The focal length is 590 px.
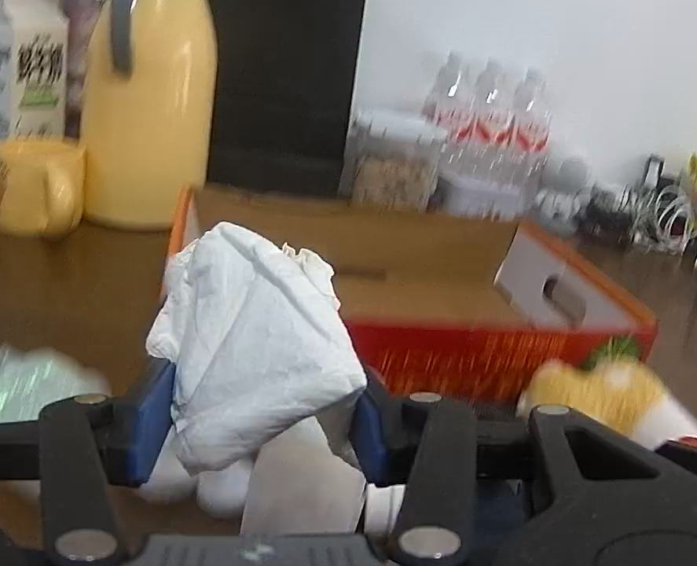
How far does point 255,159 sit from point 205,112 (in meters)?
0.135

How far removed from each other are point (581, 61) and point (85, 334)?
82.1cm

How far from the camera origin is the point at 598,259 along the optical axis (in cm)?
76.0

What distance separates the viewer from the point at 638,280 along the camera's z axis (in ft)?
2.323

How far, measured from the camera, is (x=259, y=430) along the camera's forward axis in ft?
0.420

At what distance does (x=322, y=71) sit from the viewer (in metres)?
0.676

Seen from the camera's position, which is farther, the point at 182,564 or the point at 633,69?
the point at 633,69

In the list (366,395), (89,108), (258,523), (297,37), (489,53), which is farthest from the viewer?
(489,53)

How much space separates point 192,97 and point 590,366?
43.9 centimetres

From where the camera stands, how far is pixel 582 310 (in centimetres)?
45.7

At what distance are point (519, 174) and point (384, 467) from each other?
2.610ft

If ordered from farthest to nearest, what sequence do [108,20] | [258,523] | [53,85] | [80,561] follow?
[53,85], [108,20], [258,523], [80,561]

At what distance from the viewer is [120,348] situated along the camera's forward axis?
14.35 inches

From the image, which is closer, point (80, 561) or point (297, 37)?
point (80, 561)

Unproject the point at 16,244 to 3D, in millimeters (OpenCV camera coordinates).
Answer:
(-302, -32, 475)

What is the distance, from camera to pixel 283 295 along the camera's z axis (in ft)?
0.462

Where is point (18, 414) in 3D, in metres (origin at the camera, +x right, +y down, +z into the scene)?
(-0.135, 0.058, 0.213)

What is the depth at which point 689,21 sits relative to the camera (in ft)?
2.749

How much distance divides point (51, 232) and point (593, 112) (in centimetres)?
81.3

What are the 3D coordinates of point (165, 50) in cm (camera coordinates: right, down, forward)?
(-17.1, -22.2, 51.0)

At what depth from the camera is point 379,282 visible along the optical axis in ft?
1.797

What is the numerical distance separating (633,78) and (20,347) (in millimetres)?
952

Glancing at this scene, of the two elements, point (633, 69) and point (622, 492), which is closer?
point (622, 492)
